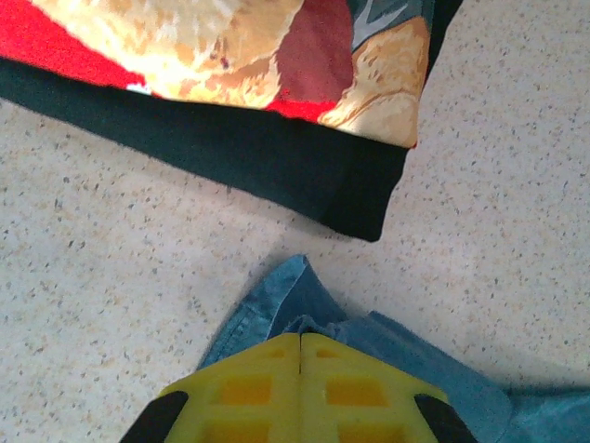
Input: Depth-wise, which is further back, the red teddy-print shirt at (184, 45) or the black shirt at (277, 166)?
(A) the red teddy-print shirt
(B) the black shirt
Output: (B) the black shirt
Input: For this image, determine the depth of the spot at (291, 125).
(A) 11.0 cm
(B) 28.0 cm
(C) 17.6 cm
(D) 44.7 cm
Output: (C) 17.6 cm
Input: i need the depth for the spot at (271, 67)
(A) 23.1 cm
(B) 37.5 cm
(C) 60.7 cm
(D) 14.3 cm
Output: (D) 14.3 cm
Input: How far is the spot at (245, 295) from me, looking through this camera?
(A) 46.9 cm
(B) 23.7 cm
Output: (B) 23.7 cm
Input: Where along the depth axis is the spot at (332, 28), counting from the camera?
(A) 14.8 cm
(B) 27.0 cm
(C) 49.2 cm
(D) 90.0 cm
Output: (A) 14.8 cm
